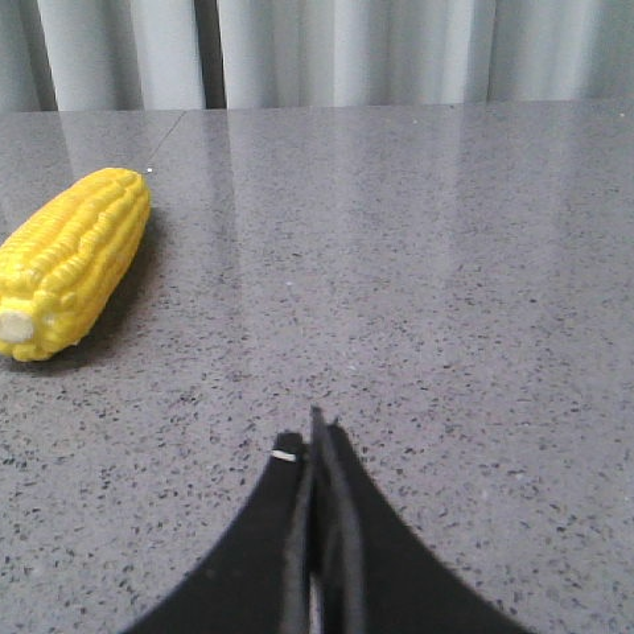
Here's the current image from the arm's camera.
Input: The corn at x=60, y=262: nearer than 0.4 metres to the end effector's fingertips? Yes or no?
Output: yes
